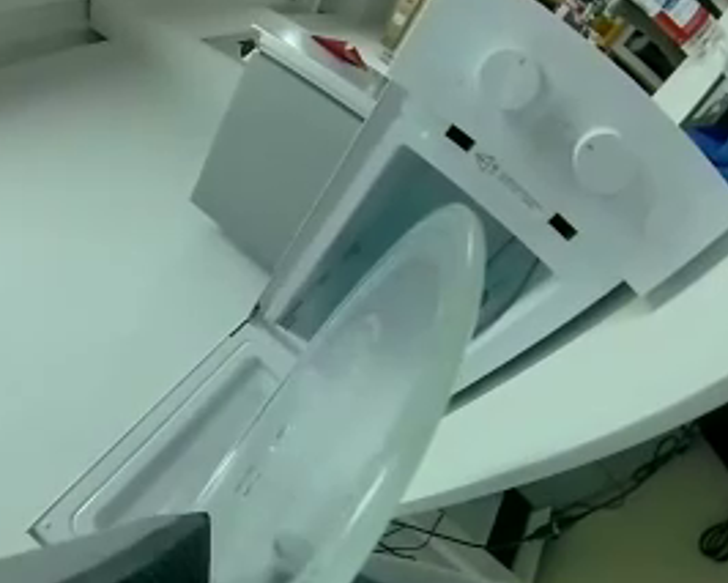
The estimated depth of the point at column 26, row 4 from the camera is 130.5 cm.
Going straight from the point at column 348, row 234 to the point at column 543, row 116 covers 22.1 cm.
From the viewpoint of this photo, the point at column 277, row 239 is 115.9 cm away.
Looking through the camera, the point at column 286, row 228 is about 113.3 cm away.
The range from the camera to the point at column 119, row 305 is 95.8 cm.
